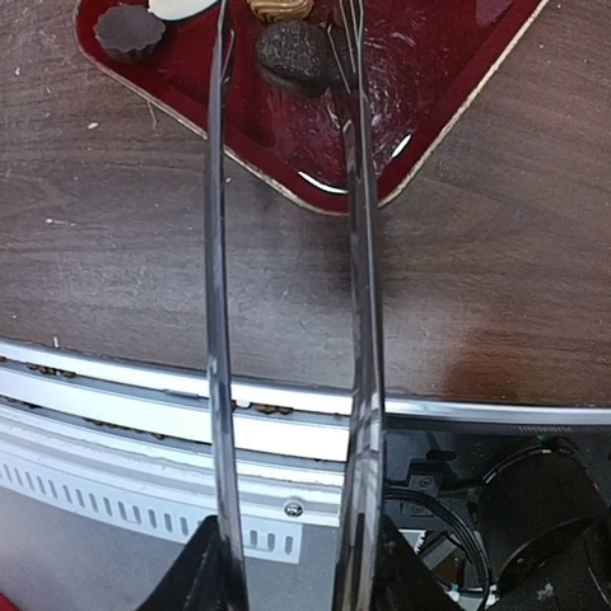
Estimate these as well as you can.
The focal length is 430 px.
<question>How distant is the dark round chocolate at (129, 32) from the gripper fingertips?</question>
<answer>18.6 centimetres.</answer>
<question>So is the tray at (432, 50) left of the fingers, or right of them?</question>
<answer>Right.</answer>
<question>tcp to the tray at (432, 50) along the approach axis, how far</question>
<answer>11.9 centimetres.</answer>
